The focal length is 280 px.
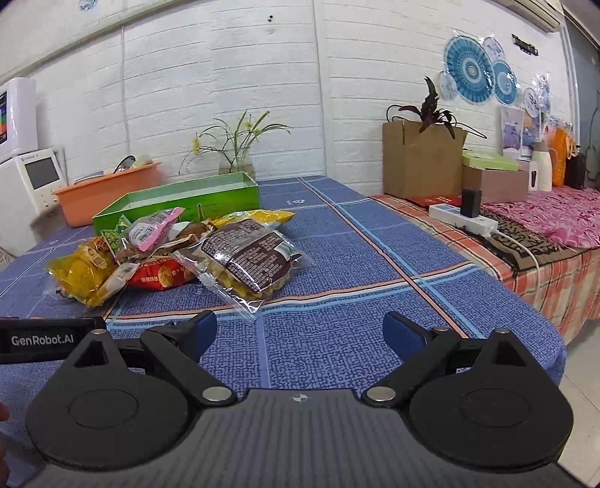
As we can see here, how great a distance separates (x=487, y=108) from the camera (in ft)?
2.997

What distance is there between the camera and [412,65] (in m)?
0.810

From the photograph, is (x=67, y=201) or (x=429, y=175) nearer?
(x=67, y=201)

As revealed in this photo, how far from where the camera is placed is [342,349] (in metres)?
0.185

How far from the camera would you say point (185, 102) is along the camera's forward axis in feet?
2.440

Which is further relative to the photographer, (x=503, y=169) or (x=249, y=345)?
(x=503, y=169)

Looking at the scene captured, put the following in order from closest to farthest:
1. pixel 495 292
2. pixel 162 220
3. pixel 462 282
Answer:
pixel 495 292 → pixel 462 282 → pixel 162 220

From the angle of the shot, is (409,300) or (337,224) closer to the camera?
(409,300)

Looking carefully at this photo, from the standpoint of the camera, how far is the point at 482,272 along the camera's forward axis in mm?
258

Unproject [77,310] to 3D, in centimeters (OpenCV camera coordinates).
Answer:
(-25.1, 7.5, 23.3)

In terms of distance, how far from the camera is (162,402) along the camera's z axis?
4.8cm

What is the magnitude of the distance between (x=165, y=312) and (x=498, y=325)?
29.5 cm

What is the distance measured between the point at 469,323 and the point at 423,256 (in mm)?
126

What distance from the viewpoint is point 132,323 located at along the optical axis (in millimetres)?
219

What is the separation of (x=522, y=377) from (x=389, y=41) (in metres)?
1.070

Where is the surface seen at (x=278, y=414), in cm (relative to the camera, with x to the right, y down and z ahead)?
(-0.5, 3.5, 4.9)

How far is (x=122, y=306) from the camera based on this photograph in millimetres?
243

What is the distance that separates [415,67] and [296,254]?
3.094 ft

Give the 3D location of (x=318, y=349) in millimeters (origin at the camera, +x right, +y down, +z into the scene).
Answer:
(12, 74, 188)

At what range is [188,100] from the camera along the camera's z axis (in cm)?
74.3

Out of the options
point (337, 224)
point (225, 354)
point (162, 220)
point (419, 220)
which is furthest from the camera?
point (419, 220)

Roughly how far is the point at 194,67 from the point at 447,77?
92.6 centimetres

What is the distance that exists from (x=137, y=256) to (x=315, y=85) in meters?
0.777
